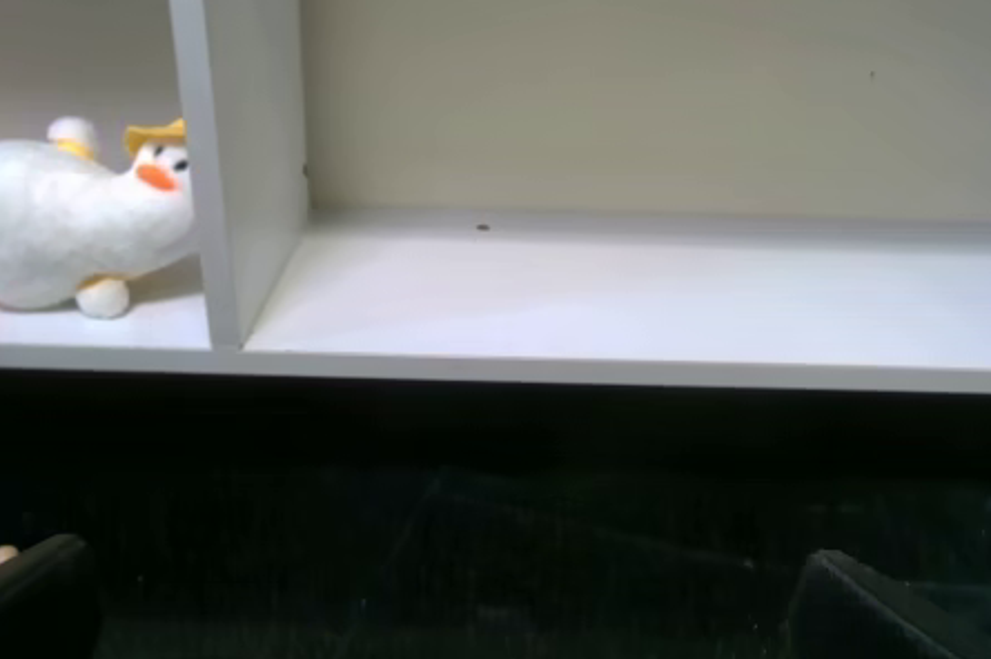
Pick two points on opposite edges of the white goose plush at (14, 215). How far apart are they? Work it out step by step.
Real size ≈ 7.4 cm
Edge pixels: (13, 306), (16, 141)
Size in the image = √((16 - 13)² + (306 - 141)²) = 165 px
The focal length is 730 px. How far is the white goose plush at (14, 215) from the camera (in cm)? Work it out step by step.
Depth = focal length · real size / size in the image = 730 · 7.4 / 165 = 32.7 cm
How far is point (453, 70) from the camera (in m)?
0.445
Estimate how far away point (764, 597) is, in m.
0.312
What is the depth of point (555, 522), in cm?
35.2
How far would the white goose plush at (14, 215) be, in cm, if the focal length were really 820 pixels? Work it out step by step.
Depth = focal length · real size / size in the image = 820 · 7.4 / 165 = 36.8 cm
